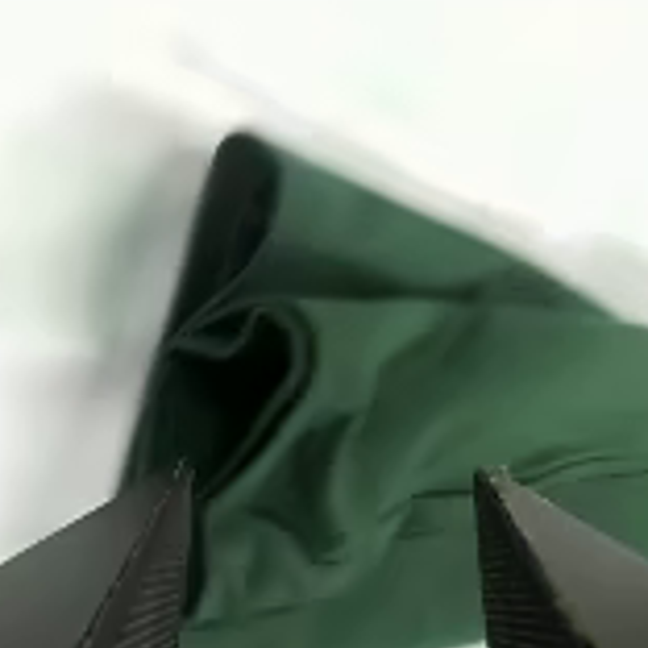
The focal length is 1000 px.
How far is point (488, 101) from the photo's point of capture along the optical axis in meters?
0.311

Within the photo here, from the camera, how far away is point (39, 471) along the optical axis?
21.9 centimetres

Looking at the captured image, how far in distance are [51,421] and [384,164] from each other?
0.119 meters

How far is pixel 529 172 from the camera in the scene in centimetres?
33.7

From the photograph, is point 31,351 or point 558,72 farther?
point 558,72

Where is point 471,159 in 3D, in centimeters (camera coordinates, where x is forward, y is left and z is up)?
(31.1, -4.6, 5.1)

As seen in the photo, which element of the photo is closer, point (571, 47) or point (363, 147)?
point (363, 147)

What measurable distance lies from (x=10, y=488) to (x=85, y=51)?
0.093 metres

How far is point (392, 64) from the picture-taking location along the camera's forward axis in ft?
0.898

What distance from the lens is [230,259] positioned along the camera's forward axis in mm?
245

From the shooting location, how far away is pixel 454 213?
31.0cm

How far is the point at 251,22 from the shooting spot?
0.766 feet

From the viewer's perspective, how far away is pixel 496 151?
0.320 meters

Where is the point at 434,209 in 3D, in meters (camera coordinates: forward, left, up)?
(0.302, -0.033, 0.035)

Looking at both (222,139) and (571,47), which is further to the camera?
(571,47)

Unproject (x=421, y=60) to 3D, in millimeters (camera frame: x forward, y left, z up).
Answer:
(282, -28, 74)

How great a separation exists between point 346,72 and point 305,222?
0.134 ft

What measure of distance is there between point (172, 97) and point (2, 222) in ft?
0.158

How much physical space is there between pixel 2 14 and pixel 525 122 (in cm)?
18.8

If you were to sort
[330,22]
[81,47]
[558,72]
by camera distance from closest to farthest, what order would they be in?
1. [81,47]
2. [330,22]
3. [558,72]

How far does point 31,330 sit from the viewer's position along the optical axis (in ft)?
0.687

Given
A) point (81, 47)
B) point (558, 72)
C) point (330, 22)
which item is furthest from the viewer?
point (558, 72)

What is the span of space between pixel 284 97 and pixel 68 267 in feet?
0.233
